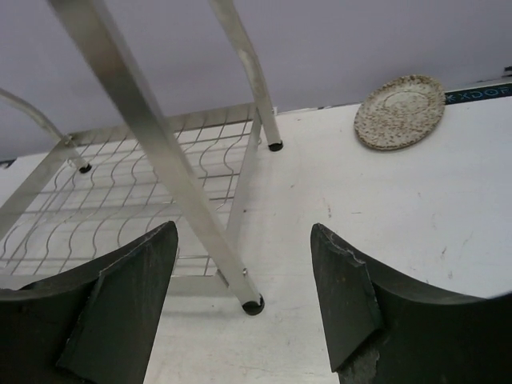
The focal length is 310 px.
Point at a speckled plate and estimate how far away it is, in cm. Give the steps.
Position in the image: (401, 112)
Edge pixels: (358, 134), (443, 92)
Apparent size = √((443 − 358)² + (134 − 92)²) = 95 px
Physical size ≈ 14.6 cm
Distance = focal length × physical size / apparent size = 310 × 14.6 / 95 = 47.6 cm
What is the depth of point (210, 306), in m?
0.34
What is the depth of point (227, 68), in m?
0.56
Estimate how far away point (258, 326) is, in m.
0.31
